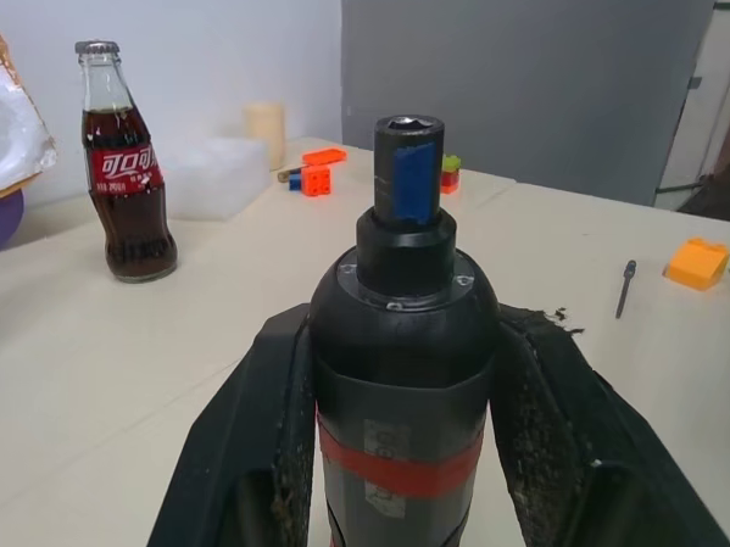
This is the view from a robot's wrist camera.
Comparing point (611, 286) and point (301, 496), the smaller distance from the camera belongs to point (301, 496).
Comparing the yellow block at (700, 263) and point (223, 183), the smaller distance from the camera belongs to the yellow block at (700, 263).
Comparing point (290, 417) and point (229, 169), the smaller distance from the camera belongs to point (290, 417).
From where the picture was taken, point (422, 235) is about 7 cm away.
